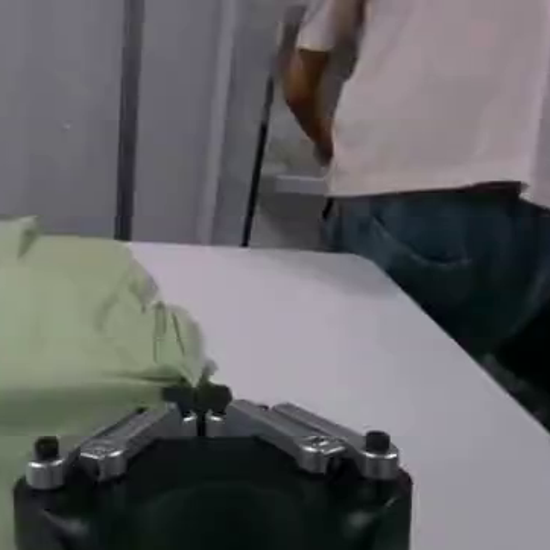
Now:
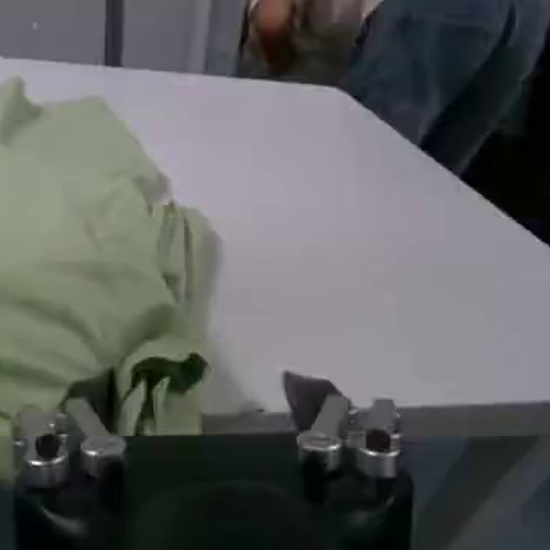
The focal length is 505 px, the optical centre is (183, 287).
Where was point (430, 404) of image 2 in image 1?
out of view
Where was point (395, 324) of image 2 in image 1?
out of view
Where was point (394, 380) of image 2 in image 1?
out of view
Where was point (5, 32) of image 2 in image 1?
hidden
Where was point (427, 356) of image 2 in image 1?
out of view
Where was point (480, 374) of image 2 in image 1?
out of view
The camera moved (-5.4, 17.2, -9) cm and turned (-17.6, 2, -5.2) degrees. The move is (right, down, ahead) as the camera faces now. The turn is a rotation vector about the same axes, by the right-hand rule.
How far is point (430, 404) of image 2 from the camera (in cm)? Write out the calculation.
Same point in image 1: out of view, so can't triangulate
Estimated depth ≈ 26.1 cm
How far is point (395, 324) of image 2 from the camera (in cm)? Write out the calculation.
Same point in image 1: out of view, so can't triangulate
Estimated depth ≈ 30.8 cm
